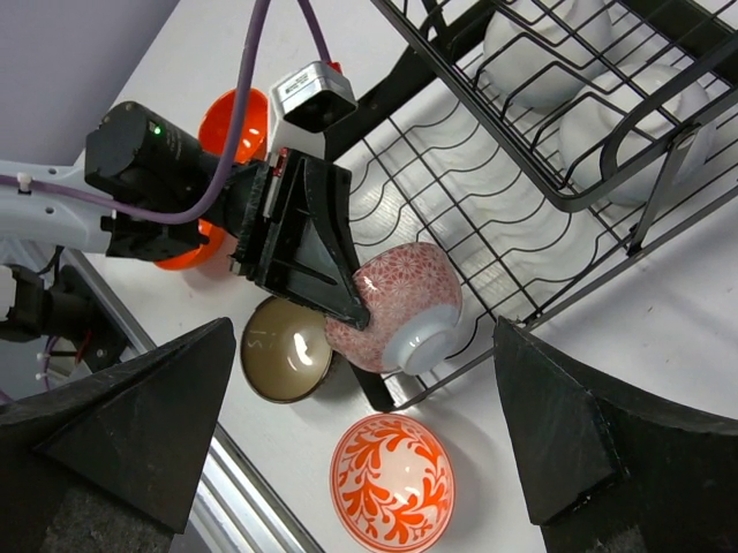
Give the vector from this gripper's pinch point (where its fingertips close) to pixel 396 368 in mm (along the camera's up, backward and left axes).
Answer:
(-51, -184, -19)

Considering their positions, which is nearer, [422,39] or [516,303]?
[422,39]

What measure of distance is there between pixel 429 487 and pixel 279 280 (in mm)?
238

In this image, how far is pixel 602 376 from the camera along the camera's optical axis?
0.10m

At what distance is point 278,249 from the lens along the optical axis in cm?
32.0

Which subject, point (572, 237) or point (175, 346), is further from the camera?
point (572, 237)

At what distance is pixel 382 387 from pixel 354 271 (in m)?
0.15

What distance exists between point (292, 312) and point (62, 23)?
2.033ft

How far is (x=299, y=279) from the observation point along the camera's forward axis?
32.6cm

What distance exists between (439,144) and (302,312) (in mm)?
232

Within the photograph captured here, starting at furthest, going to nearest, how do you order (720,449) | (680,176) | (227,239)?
(227,239)
(680,176)
(720,449)

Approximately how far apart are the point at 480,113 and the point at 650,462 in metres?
0.19

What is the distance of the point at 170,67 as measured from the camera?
0.72 m

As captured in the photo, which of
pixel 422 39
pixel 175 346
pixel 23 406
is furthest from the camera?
pixel 422 39

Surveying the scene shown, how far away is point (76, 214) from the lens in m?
0.35

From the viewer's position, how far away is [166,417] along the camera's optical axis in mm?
103

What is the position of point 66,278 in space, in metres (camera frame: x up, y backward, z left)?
(-0.006, -0.692, 0.480)

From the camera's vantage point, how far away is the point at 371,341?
316 mm

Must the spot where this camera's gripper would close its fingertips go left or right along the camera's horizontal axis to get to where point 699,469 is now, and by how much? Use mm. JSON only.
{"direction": "right", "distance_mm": 44}

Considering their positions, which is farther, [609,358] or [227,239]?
[227,239]

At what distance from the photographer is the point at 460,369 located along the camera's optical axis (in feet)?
1.34

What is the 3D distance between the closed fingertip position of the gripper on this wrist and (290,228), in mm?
187

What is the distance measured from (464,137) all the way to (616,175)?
30.2 cm

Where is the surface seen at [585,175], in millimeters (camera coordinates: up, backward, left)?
(83, -381, -175)

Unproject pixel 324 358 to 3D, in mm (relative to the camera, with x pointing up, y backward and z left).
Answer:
(-91, -485, 57)

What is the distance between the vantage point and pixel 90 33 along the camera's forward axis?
2.389 feet

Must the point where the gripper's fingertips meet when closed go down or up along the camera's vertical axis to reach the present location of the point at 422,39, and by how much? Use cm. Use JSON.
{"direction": "up", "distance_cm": 14.3}
